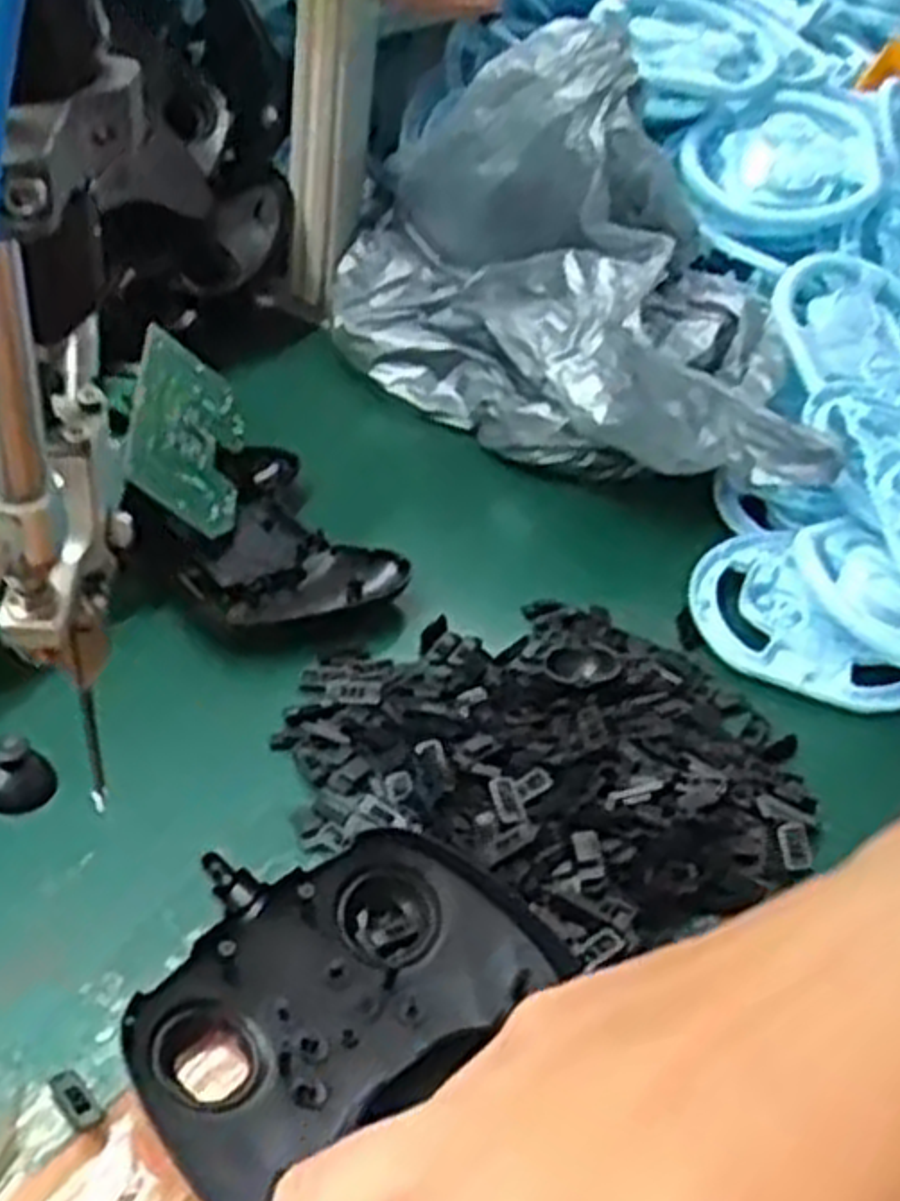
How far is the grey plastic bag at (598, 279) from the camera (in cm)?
61.8
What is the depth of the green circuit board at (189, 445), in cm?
54.8
